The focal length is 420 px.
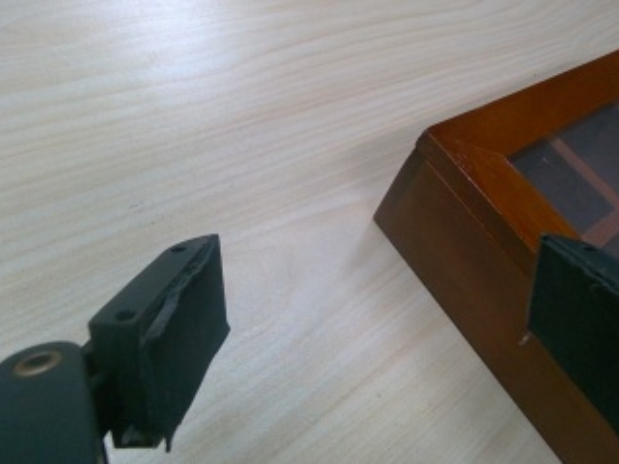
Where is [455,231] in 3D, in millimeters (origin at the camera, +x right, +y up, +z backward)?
(57, 0, -159)

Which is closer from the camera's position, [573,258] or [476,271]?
[573,258]

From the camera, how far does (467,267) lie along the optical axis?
6.38 inches

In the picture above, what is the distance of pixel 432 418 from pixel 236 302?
0.089 meters

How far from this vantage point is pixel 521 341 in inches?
6.07

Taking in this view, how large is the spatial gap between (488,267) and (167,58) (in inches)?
7.57

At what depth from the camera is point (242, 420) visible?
14.8 cm

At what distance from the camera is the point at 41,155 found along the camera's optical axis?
0.602 ft

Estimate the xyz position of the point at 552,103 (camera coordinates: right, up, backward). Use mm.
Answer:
(108, 57, -178)

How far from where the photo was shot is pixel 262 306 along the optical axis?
17.0 centimetres

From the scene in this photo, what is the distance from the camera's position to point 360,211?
203 mm

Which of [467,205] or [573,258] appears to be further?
[467,205]

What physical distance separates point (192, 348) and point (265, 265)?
100 millimetres

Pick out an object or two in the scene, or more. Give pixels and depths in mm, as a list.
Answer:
- box (478, 165): 148 mm

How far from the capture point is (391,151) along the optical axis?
0.227 metres

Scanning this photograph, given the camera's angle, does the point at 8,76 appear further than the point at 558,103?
Yes

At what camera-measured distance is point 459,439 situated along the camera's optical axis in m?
0.158
